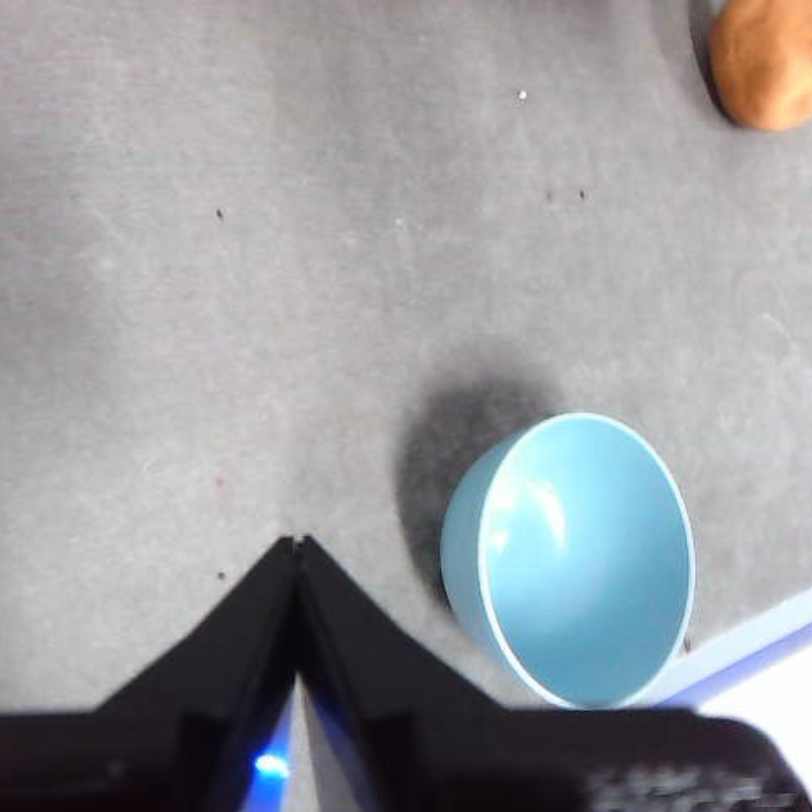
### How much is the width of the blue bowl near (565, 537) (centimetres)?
11.7

